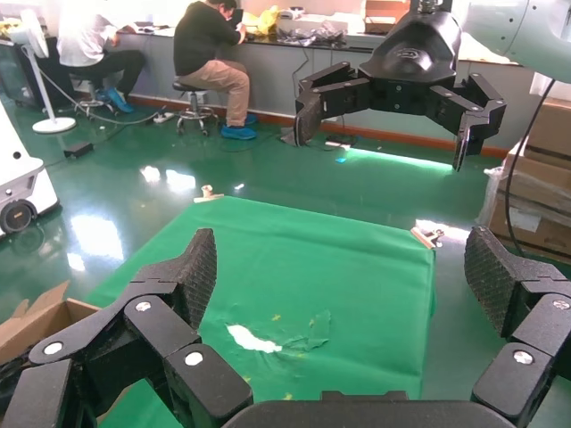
Query: Is the distance from the camera to pixel column 120, row 196 smaller than the distance from the camera to pixel column 368, row 160?
[a] Yes
[b] No
Result: a
Query: Is the distance from the camera to pixel column 129, row 127 smaller than the distance from the camera to pixel column 325, row 337?
[a] No
[b] Yes
Result: a
Query: Is the distance from the camera to pixel column 142, row 178 smaller than the distance from the camera to pixel column 425, row 317?
[a] No
[b] Yes
Result: a
Query: Measure the straight-line distance from pixel column 425, row 317 to pixel column 120, row 196.
[a] 2.29 metres
[b] 1.48 metres
[c] 0.95 metres
Result: a
Query: please estimate depth for pixel column 441, row 193
[a] 2.48 metres
[b] 3.53 metres
Result: a
